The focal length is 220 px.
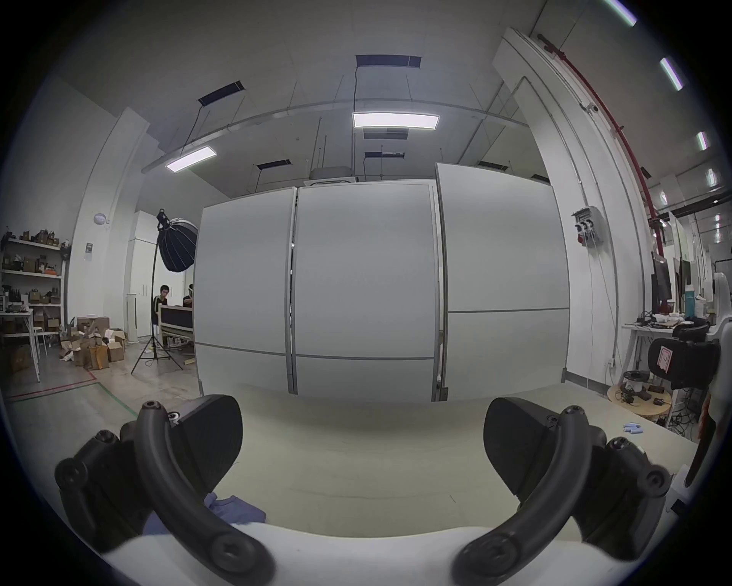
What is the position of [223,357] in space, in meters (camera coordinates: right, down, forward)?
(-1.136, 0.507, 1.447)

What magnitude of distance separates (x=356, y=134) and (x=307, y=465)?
6.824 m

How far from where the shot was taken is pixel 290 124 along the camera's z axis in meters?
4.358

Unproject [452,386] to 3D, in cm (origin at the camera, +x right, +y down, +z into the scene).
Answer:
(58.8, 63.0, 131.8)

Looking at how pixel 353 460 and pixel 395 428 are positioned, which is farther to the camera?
pixel 395 428

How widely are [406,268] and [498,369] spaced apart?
38.66 inches

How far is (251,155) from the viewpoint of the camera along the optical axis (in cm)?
539.0

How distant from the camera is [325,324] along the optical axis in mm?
1414

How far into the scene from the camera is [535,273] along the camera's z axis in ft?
4.328

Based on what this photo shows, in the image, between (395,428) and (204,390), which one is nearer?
(395,428)

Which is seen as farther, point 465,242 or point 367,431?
point 465,242

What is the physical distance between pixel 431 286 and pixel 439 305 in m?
0.140

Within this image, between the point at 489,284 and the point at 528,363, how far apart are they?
2.296 ft

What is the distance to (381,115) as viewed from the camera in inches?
92.10

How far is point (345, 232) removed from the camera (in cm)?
143.6

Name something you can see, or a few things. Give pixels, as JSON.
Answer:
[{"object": "light stand", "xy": [154, 327]}, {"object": "blue shirt", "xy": [233, 509]}]

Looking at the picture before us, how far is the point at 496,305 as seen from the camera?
1330 mm

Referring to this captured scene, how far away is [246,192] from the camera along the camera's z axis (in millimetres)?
7595
